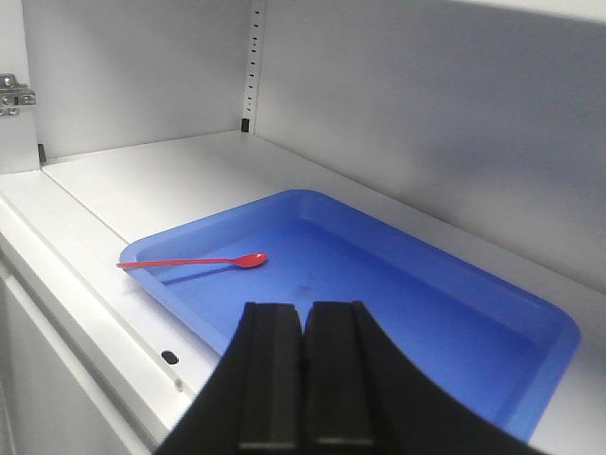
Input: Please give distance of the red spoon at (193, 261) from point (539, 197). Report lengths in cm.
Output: Roughly 39.1 centimeters.
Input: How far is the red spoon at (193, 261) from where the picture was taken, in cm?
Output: Roughly 41.6 centimeters.
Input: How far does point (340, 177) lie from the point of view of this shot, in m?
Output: Roughly 0.701 meters.
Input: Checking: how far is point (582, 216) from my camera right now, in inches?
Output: Roughly 20.1 inches.
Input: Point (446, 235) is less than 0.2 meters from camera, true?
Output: Nope.
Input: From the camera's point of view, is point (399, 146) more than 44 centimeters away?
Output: Yep.
